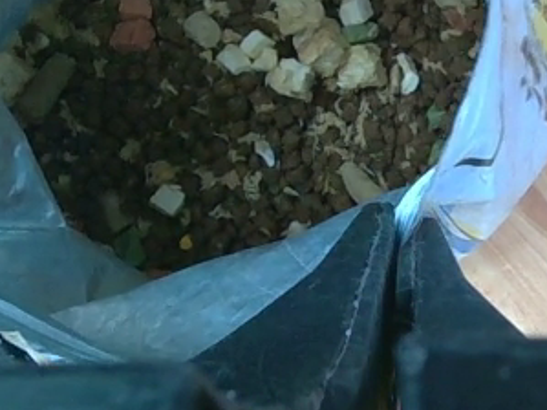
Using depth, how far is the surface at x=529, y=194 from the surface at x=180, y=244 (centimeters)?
18.9 centimeters
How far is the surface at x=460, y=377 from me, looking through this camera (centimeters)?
3.3 centimeters
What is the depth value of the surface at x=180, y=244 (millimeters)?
319 millimeters
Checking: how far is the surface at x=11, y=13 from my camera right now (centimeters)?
29.4 centimeters
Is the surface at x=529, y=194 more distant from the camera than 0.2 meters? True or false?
true
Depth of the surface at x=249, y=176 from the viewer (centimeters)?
31.4 centimeters
